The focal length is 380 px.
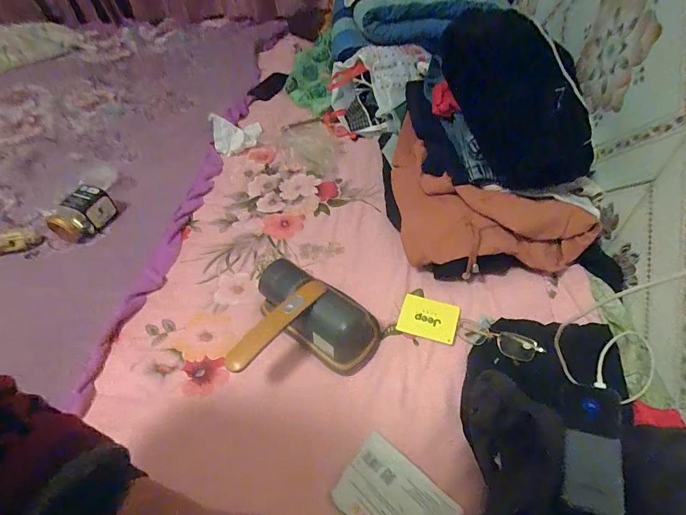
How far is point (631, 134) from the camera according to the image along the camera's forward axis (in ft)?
1.856

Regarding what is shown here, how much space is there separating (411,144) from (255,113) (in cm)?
54.4

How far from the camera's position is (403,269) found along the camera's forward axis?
25.69 inches

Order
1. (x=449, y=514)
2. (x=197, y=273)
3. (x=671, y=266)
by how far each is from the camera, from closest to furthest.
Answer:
(x=449, y=514) < (x=671, y=266) < (x=197, y=273)

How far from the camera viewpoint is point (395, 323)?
1.975 feet

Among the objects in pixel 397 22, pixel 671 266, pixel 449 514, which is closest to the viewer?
pixel 449 514

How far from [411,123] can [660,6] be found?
412 mm

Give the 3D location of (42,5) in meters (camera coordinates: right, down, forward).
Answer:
(-1.433, -1.205, 1.839)

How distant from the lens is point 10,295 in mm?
708

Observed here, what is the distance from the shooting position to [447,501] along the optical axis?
432 millimetres

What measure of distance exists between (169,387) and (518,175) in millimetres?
628

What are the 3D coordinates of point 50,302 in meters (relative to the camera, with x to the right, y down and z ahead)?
(-0.524, 0.080, 0.686)

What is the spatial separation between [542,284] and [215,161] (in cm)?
82.3

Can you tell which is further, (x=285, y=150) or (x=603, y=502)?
(x=285, y=150)

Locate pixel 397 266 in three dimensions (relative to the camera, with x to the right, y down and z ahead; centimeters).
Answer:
(9.6, 1.6, 66.0)

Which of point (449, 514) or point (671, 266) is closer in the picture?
point (449, 514)

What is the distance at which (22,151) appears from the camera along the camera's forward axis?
117.2 centimetres

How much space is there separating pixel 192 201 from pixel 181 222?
0.274 feet

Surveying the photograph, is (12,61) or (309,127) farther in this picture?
(12,61)

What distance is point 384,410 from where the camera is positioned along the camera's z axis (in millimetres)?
536

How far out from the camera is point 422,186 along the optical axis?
72.7 cm

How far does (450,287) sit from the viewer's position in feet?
2.067

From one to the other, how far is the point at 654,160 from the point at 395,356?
463 millimetres
